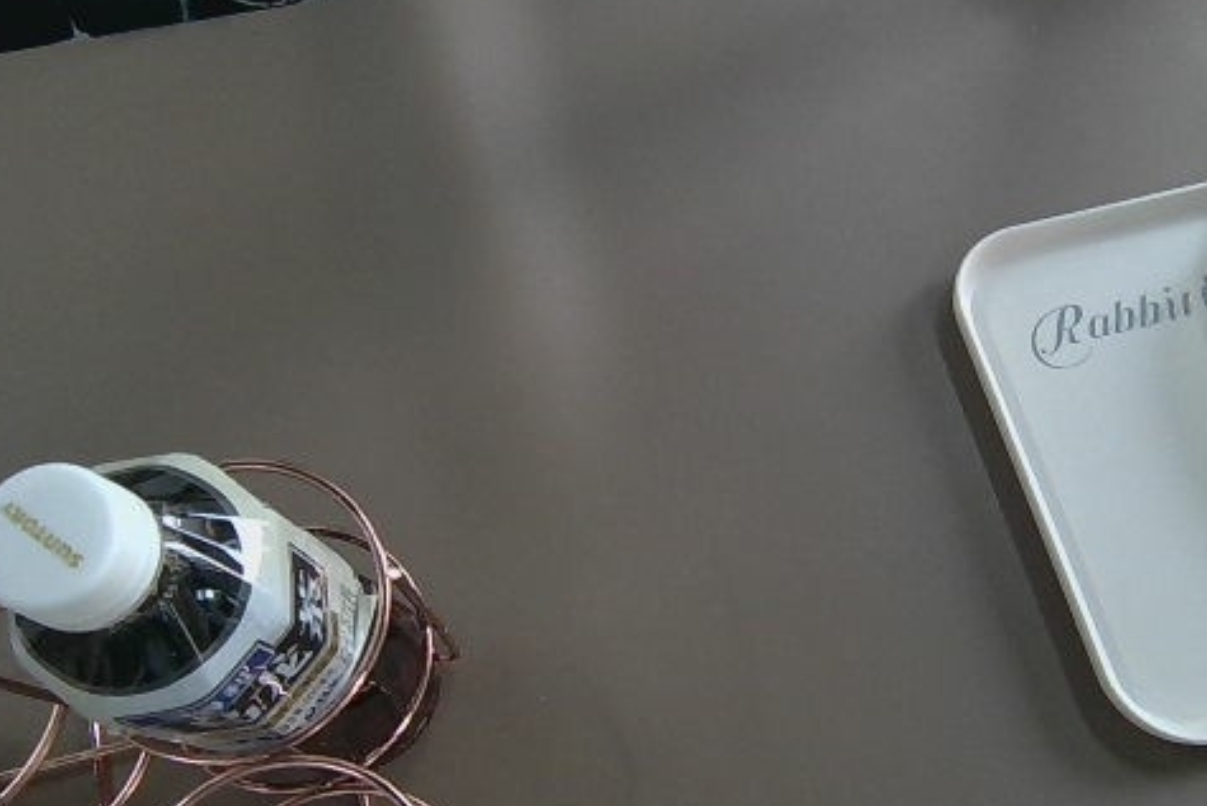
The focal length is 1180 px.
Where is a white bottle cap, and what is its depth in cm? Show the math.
Location: (64, 540)
Edge pixels: (31, 617), (101, 476)
Apparent size = sqrt((101 - 31)^2 + (617 - 476)^2) = 157 px
Real size ≈ 2.9 cm
Distance from the camera = focal length * real size / apparent size = 1180 * 2.9 / 157 = 21.8 cm
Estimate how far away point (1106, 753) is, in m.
0.431
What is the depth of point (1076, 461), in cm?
46.9
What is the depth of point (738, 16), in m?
0.543
